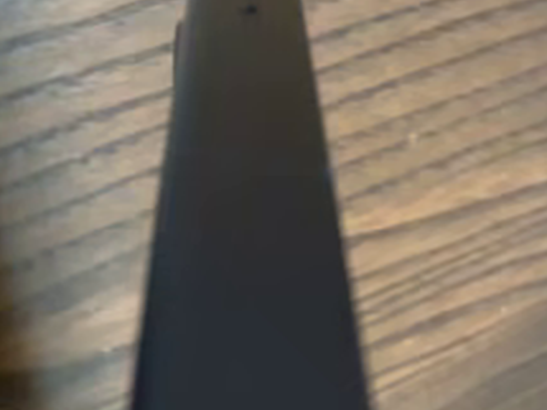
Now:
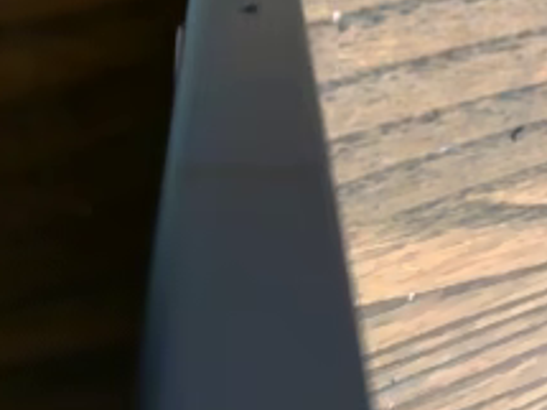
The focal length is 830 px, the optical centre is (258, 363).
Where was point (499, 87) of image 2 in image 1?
hidden
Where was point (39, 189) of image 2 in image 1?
out of view
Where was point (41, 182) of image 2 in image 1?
out of view
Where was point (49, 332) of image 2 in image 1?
out of view
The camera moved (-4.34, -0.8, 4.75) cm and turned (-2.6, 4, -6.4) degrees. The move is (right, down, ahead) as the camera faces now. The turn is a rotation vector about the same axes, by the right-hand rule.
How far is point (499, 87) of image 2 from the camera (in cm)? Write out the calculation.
In image 1: hidden, so can't triangulate
Depth ≈ 11.1 cm
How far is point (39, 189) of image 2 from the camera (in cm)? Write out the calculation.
In image 1: out of view, so can't triangulate
Depth ≈ 7.7 cm
